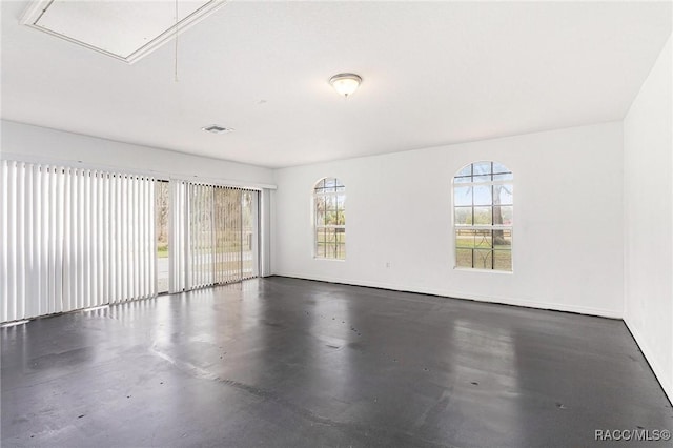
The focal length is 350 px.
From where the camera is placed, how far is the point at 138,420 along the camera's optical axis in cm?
231

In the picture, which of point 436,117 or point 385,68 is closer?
point 385,68

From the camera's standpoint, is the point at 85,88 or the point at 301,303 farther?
the point at 301,303

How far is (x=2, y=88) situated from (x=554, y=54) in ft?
16.6

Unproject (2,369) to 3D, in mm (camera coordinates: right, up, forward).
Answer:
(-2967, -1294, 3102)

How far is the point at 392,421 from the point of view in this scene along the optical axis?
7.55ft

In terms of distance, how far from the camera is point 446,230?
6031 mm

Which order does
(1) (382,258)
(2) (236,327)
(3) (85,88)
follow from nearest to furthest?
1. (3) (85,88)
2. (2) (236,327)
3. (1) (382,258)

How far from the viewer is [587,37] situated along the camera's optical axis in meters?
2.52

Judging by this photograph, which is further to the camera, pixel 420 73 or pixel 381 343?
pixel 381 343

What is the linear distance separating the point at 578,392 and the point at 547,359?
2.20 ft

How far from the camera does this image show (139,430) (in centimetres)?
220

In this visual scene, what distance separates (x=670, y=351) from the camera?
261cm

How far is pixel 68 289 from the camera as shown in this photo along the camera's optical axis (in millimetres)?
5102

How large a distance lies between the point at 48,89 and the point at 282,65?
7.99 feet

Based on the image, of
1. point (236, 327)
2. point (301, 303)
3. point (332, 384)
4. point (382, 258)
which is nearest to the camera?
point (332, 384)

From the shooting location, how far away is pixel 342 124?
478 centimetres

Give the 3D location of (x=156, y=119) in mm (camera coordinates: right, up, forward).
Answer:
(-2287, 1327, 4426)

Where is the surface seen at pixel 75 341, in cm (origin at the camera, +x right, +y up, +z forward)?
(-289, -130, 386)

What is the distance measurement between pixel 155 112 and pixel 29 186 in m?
2.25

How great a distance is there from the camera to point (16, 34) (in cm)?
242

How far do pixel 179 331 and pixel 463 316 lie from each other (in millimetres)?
3694

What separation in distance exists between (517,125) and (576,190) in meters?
1.24
